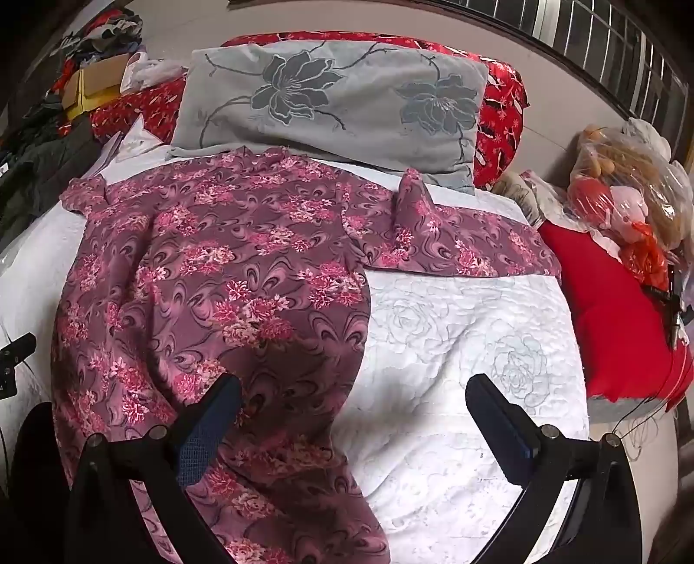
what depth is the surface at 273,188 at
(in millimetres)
334 mm
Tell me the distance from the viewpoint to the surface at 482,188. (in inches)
21.3 in
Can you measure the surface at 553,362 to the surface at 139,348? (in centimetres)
39.1 cm
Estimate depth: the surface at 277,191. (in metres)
0.328 m
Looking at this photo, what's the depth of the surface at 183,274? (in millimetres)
217 mm
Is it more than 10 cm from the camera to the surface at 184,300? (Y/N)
Y
